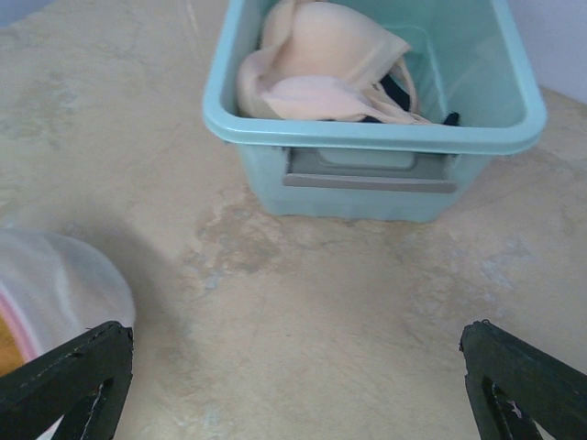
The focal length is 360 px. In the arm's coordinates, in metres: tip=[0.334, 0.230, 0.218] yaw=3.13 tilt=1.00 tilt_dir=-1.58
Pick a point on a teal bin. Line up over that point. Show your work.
Teal bin: pixel (347, 170)
Spot straight below the gripper: (298, 401)
Gap right in the picture ≈ 0.031 m
Gap up in the picture ≈ 0.124 m
Picture right, in the arm's axes = (cos(yaw), sin(yaw)) = (cos(3.13), sin(3.13)) = (-1.000, 0.012)
Picture up, in the arm's axes = (-sin(yaw), cos(yaw)) = (-0.012, -1.000)
Move = gap right × picture right + gap up × picture up = 0.031 × (-1.000, 0.012) + 0.124 × (-0.012, -1.000) = (-0.032, -0.124) m
New position = tip + move = (0.334, 0.230) + (-0.032, -0.124) = (0.302, 0.106) m
Length of the move = √((-0.032)² + (-0.124)²) = 0.128 m
Lined up to begin with (within 0.02 m)? 0.128 ≥ 0.02, so no
